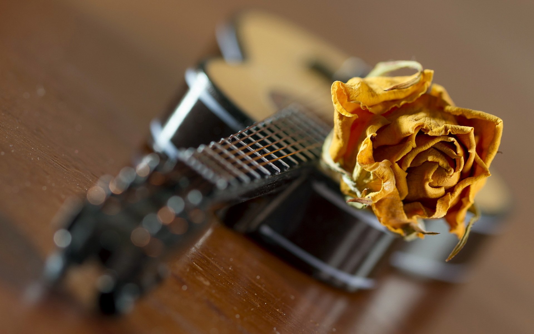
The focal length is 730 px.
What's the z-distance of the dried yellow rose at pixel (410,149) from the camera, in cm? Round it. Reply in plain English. In this image, the depth of the dried yellow rose at pixel (410,149) is roughly 15 cm.
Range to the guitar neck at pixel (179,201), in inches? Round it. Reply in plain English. The distance between the lens and the guitar neck at pixel (179,201) is 6 in.
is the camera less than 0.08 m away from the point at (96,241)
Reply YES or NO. NO
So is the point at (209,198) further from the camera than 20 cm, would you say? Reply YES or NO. NO
